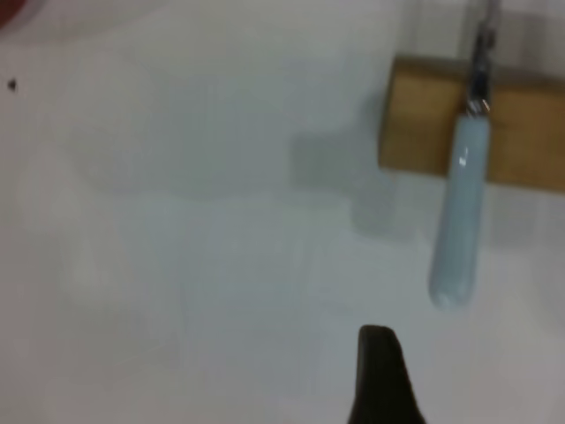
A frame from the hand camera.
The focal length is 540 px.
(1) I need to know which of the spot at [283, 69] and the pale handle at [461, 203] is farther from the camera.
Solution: The spot at [283, 69] lies farther out.
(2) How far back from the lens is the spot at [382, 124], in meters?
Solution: Depth: 0.199 meters.
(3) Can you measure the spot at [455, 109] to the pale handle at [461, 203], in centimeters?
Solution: Best guess: 3.1 centimeters.
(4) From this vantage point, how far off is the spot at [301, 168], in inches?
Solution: Roughly 8.9 inches.
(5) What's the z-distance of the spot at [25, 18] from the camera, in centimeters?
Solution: I'd say 22.2 centimeters.
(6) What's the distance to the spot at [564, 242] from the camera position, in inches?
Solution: Roughly 8.6 inches from the viewpoint.
